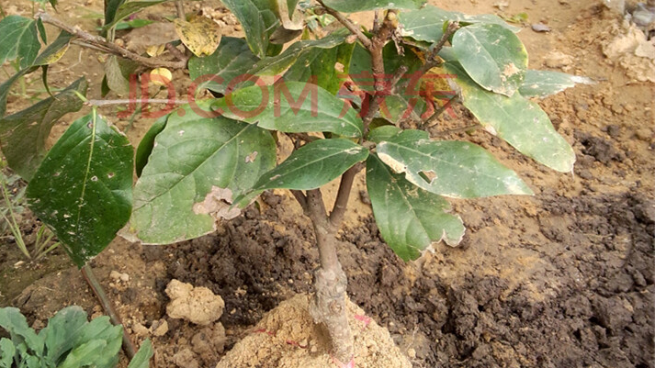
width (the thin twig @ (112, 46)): 0.007 m
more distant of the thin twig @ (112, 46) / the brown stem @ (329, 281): the brown stem
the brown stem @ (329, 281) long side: 0.152 m
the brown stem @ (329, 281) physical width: 0.028 m
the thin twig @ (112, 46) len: 0.114 m
